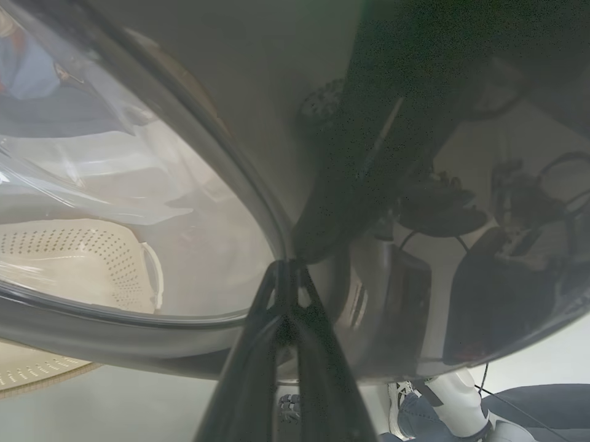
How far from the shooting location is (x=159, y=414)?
1.771 feet

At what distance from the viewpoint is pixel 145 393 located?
1.779 feet

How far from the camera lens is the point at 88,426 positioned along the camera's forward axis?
1.559 feet

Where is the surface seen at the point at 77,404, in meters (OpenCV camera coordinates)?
(-0.351, 0.298, 0.477)

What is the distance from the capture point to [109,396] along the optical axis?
51.0cm

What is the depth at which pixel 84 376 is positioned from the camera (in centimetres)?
49.9

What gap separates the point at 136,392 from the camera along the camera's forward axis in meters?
0.54

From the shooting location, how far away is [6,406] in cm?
42.0

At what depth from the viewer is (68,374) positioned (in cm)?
48.0

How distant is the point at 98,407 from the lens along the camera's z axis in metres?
0.49
